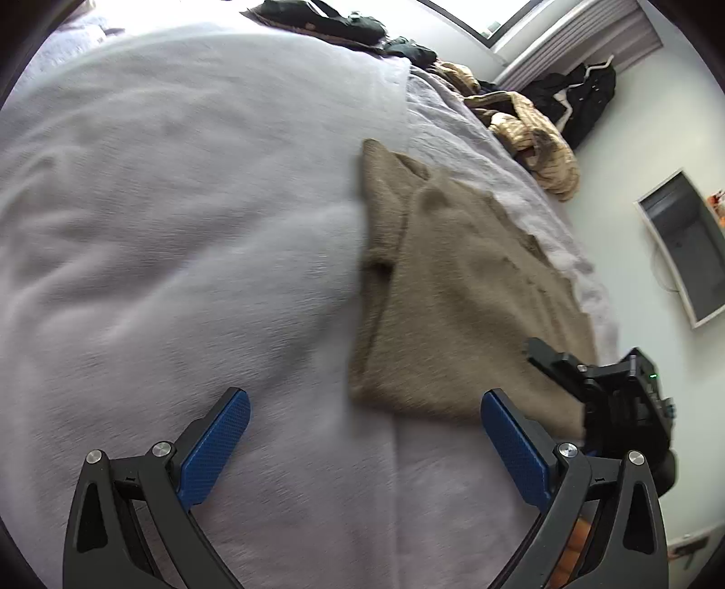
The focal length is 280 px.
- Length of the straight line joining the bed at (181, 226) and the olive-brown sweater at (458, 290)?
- The distance is about 7.8 inches.
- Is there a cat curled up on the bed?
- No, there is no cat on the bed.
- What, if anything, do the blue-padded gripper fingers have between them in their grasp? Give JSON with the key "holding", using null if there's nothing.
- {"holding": null}
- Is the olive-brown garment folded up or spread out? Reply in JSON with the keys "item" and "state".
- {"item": "olive-brown garment", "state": "spread out"}
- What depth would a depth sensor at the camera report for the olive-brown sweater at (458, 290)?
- Close to 8.4 inches.
